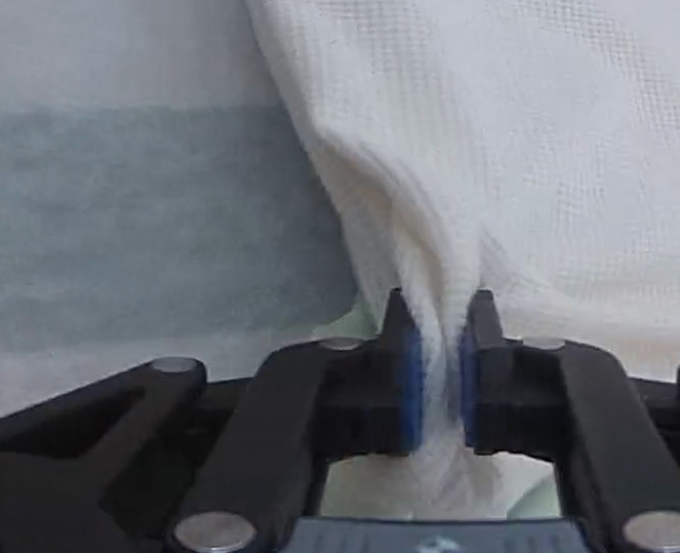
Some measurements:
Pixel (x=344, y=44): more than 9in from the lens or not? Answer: No
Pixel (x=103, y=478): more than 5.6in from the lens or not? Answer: No
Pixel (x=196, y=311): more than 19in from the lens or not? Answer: No
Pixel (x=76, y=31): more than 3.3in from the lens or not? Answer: Yes
